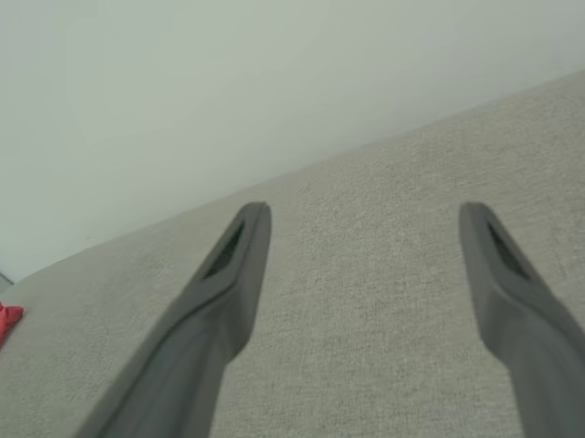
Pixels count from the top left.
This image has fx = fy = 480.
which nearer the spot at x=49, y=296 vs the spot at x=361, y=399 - The spot at x=361, y=399
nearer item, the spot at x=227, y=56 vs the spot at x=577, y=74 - The spot at x=577, y=74
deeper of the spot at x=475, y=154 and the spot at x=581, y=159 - The spot at x=475, y=154
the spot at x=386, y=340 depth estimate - 10.3 inches
